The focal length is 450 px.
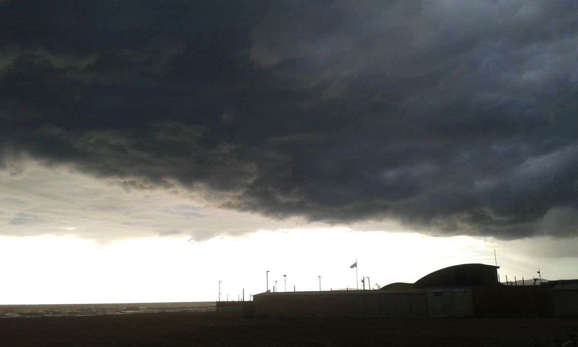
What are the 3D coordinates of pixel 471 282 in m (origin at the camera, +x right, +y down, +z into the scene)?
(27.22, 16.37, 66.23)

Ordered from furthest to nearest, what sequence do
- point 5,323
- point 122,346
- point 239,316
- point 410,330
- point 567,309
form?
1. point 239,316
2. point 5,323
3. point 567,309
4. point 410,330
5. point 122,346

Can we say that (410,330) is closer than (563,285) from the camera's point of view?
Yes

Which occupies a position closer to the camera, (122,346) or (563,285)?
(122,346)

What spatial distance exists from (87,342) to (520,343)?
27.7 m

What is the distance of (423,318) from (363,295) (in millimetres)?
10568

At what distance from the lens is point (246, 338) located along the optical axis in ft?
103

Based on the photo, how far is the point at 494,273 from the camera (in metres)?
69.9

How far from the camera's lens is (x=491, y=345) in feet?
78.0

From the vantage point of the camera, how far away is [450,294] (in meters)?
52.4

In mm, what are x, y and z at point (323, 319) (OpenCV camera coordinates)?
(4234, 17869, 54280)

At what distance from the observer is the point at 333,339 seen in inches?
1148

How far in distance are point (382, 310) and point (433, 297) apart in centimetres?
735

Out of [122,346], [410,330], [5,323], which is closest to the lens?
[122,346]

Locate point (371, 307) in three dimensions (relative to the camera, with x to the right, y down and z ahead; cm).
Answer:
(1083, 1761, 5833)

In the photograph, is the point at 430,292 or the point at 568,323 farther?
the point at 430,292

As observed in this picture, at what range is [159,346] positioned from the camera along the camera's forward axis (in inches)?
1098

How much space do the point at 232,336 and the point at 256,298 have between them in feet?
118

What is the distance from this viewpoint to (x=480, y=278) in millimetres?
66352

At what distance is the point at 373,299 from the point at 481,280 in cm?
1924

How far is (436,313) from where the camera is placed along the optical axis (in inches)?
2059

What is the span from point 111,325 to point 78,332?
427 inches

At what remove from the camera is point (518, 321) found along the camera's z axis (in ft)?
135
